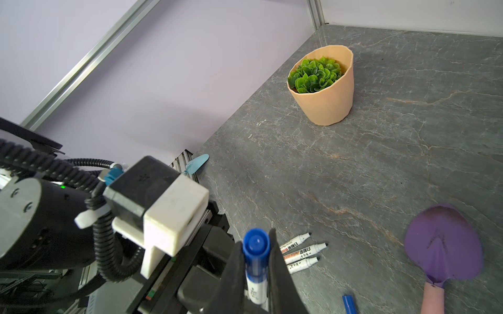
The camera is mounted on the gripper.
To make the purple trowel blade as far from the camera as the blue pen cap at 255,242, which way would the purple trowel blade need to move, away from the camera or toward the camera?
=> toward the camera
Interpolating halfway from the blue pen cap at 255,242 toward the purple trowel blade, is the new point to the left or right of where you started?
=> right
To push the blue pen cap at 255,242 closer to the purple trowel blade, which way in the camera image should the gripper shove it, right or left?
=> right
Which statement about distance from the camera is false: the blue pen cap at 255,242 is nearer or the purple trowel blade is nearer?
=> the purple trowel blade is nearer
